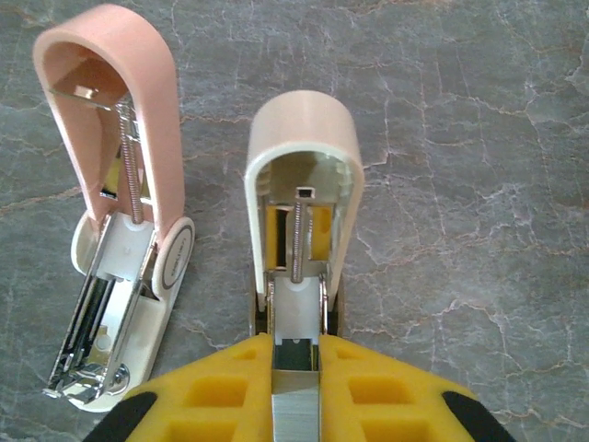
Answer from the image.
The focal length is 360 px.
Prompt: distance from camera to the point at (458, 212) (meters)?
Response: 0.132m.

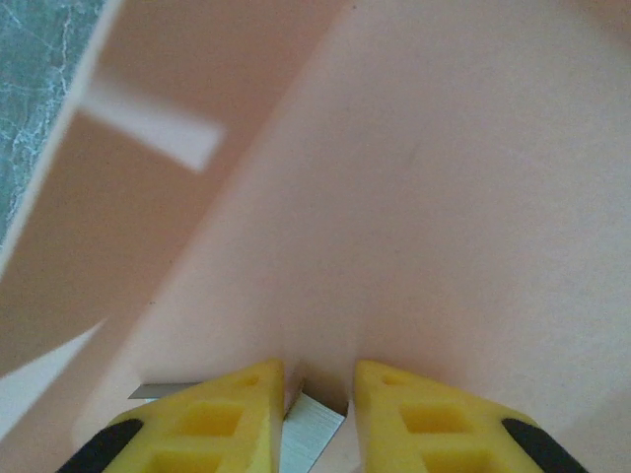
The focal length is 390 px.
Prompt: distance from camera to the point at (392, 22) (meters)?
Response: 0.068m.

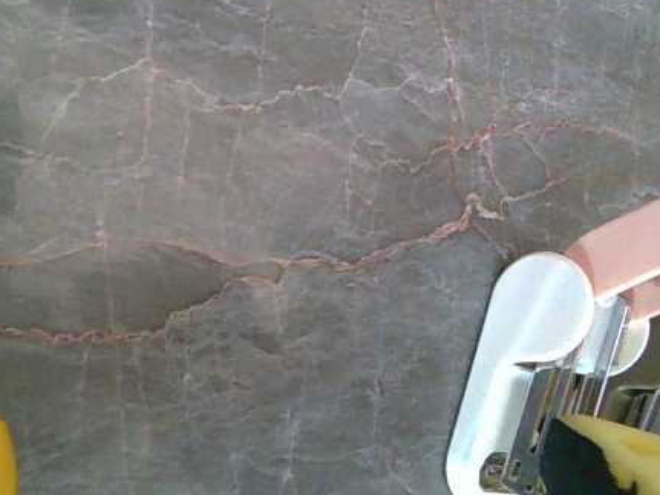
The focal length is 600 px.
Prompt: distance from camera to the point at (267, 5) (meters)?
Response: 0.111m.

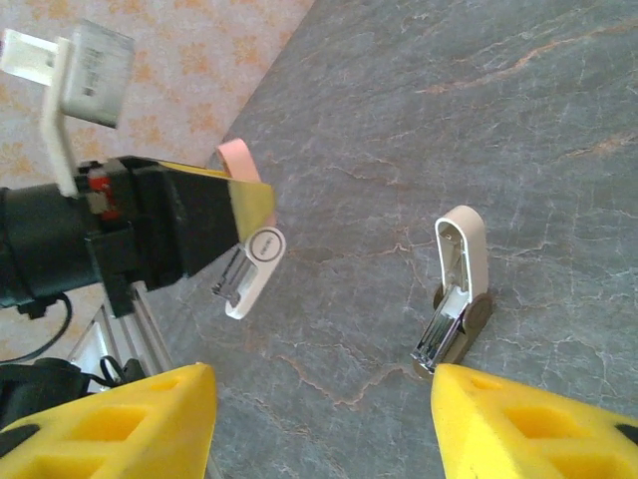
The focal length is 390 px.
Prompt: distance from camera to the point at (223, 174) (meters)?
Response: 0.238m.

